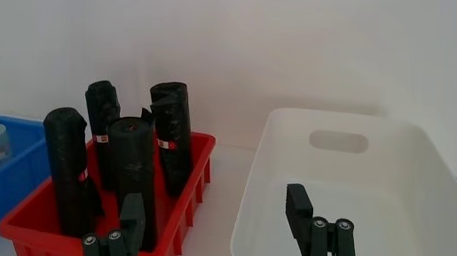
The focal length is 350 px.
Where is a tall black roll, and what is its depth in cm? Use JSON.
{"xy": [130, 134], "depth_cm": 33.6}
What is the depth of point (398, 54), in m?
0.49
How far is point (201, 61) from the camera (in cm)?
58.2
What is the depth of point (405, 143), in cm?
45.4
